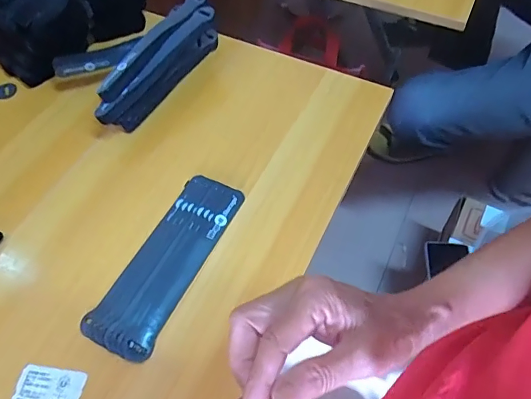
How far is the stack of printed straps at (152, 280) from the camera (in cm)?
44.7
